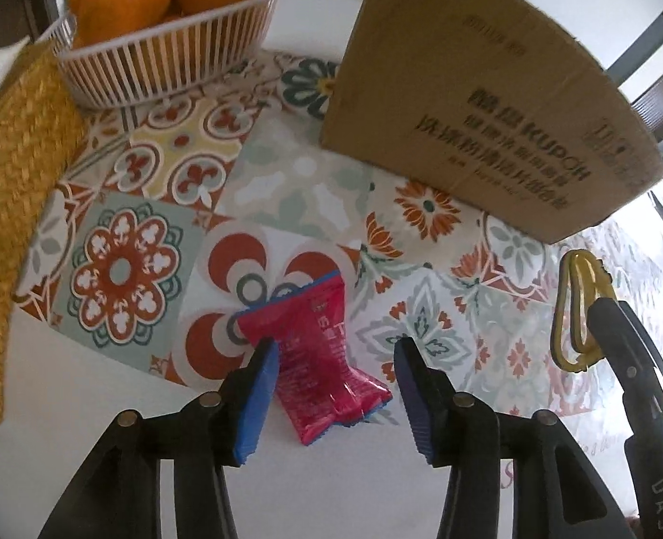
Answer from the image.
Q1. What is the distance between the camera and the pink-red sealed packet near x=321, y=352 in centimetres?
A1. 13.6 cm

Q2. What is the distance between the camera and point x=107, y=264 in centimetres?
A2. 13.9 cm

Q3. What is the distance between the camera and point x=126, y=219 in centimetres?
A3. 15.0 cm

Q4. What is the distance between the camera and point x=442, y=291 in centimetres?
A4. 18.3 cm

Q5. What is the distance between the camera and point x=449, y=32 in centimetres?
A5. 9.1 cm

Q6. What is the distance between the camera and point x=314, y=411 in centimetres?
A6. 13.0 cm

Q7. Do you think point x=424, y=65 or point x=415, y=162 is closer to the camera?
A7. point x=424, y=65

